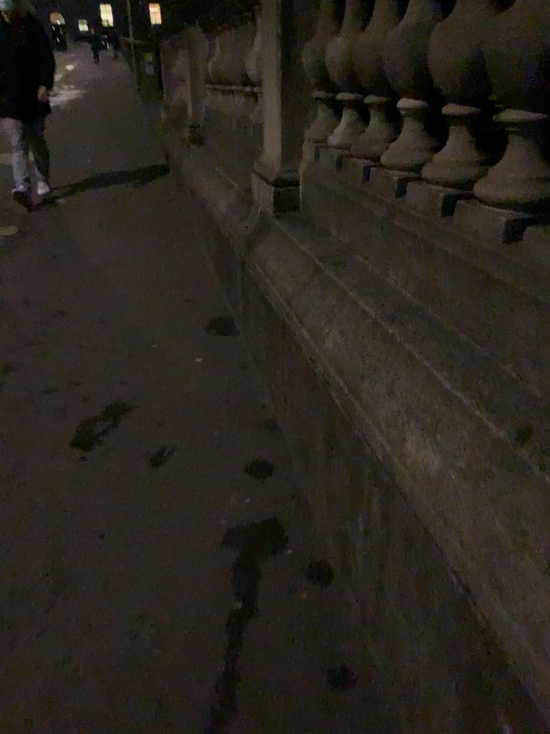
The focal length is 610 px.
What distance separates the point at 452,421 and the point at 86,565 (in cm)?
117

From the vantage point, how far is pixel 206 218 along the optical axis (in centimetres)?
396

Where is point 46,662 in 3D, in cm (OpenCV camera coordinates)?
(-54, 72, 145)

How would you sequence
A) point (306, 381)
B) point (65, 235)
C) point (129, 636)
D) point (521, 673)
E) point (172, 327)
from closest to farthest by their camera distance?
point (521, 673), point (129, 636), point (306, 381), point (172, 327), point (65, 235)

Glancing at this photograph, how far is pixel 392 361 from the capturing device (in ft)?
4.29

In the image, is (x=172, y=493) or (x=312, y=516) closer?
(x=312, y=516)

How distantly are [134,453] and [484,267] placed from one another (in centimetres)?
144

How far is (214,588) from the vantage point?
1.62 m

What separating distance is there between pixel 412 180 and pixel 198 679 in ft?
4.33

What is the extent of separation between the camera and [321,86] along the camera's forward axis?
2182mm

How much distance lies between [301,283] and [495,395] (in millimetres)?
930

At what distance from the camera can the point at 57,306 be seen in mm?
3377

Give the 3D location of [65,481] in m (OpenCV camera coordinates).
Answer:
(-0.70, 0.41, 2.04)

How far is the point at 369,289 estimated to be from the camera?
161 cm

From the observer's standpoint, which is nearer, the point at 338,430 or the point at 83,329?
the point at 338,430

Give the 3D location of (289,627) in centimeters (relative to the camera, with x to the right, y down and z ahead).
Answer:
(4, 66, 150)

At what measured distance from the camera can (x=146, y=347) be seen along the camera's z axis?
2885 mm

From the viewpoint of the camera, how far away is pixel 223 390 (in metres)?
2.52

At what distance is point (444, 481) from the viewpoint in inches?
39.5

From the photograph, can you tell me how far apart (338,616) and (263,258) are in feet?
4.30

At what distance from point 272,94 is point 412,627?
1.97m

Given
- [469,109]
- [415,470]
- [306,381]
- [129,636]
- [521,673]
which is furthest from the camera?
[306,381]

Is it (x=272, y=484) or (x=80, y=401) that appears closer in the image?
(x=272, y=484)
